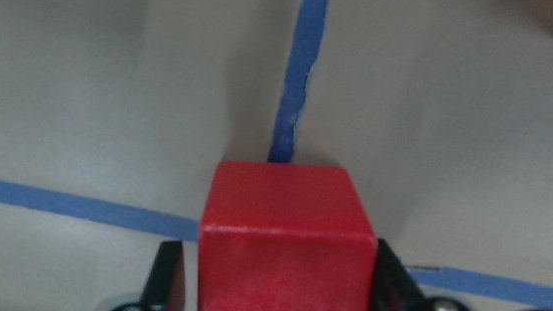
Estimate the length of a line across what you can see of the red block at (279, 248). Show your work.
True size ≈ 4.8 cm
Opposite edges: (200, 248), (375, 248)
Size in pixels = 375 - 200 = 175 px
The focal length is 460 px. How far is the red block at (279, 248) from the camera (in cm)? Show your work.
Distance from the camera = focal length · true size / size in pixels = 460 · 4.8 / 175 = 12.6 cm
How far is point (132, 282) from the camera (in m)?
0.127
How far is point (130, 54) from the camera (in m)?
0.167
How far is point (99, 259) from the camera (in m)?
0.190
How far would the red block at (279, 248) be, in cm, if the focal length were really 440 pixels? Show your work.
Distance from the camera = focal length · true size / size in pixels = 440 · 4.8 / 175 = 12.1 cm
